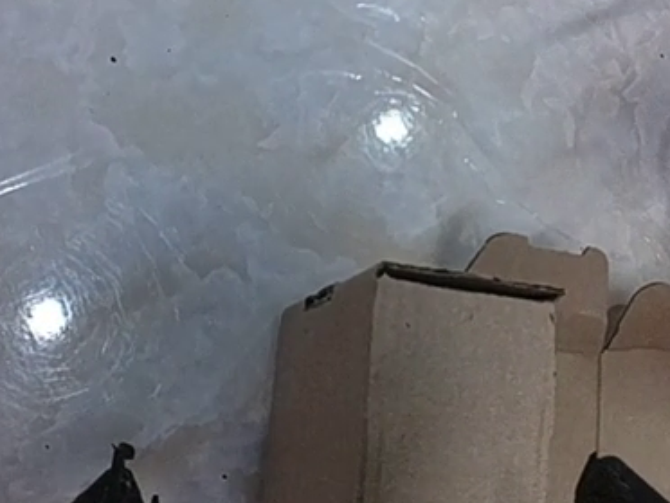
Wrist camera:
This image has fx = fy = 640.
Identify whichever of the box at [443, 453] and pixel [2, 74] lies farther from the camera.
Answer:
Between the box at [443, 453] and pixel [2, 74], the one lying at greater depth is pixel [2, 74].
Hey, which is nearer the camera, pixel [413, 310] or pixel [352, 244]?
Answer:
Comparing how far pixel [413, 310] and pixel [352, 244] are from the camera, the nearer is pixel [413, 310].
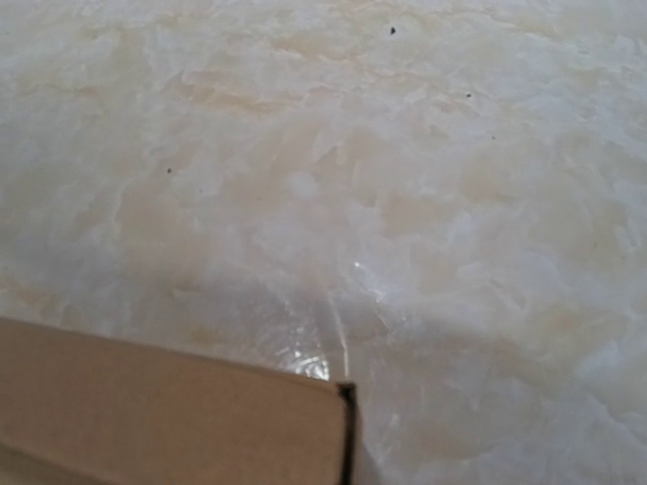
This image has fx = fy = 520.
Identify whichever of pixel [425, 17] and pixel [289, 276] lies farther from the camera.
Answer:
Between pixel [425, 17] and pixel [289, 276], the one lying at greater depth is pixel [425, 17].
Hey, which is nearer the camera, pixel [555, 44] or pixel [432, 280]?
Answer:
Comparing how far pixel [555, 44] and pixel [432, 280] are from the camera, the nearer is pixel [432, 280].
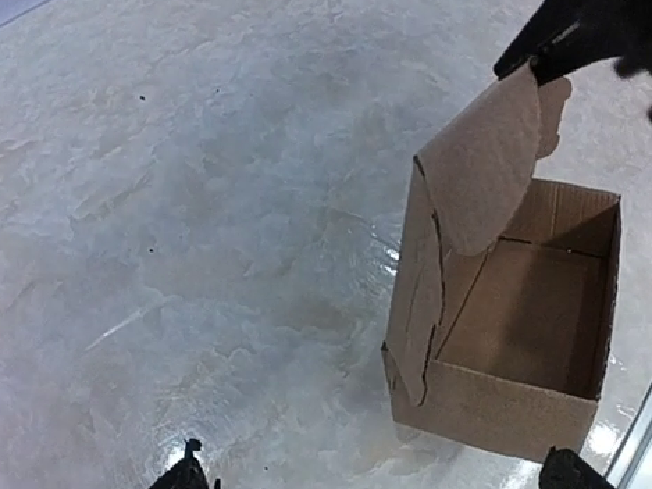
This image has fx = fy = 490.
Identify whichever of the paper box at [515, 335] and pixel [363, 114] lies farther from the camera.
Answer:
Between the paper box at [515, 335] and pixel [363, 114], the one lying at greater depth is pixel [363, 114].
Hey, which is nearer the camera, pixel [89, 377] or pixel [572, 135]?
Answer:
Comparing how far pixel [89, 377] and pixel [572, 135] are from the camera, the nearer is pixel [89, 377].
